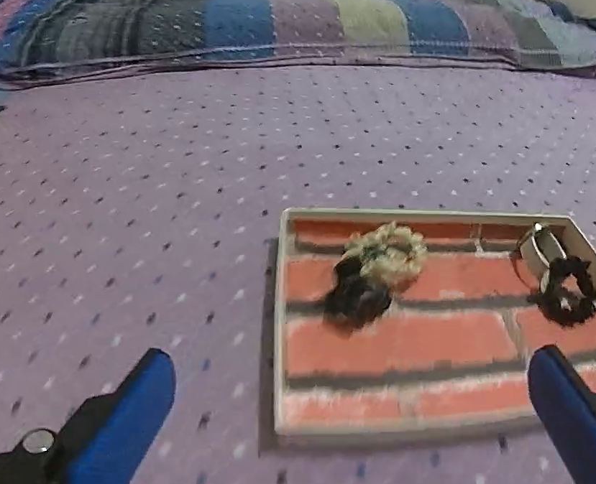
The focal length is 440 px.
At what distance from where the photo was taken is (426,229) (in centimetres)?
45.4

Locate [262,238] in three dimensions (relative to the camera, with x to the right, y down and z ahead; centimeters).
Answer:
(-3.8, -0.4, 46.4)

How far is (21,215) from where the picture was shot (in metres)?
0.49

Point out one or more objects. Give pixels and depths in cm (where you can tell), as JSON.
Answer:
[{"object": "tray", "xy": [287, 324]}, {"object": "watch", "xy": [541, 249], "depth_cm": 42.1}, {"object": "black scrunchie", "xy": [568, 301], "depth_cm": 36.4}, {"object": "cream scrunchie", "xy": [390, 249], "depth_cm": 41.9}, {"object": "black clip", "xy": [357, 299], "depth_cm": 35.6}, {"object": "bed", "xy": [61, 195], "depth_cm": 52.9}]

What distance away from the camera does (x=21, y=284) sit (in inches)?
15.76

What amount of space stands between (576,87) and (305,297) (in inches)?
40.95

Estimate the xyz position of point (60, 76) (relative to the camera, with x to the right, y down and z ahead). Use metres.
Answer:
(-0.588, -0.386, 0.908)

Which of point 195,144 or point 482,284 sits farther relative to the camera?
point 195,144

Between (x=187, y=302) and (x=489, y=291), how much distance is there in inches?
11.21

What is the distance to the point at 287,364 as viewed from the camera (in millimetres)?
337

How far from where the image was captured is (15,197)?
524 mm

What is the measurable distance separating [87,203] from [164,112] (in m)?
0.29

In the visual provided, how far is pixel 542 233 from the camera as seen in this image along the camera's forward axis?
1.378 ft

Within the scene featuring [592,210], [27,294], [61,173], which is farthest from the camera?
[61,173]

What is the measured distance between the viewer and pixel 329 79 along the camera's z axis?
34.73 inches

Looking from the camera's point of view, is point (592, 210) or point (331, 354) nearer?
point (331, 354)

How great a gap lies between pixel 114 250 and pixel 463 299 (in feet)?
1.17

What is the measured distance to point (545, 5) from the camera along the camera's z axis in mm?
1264
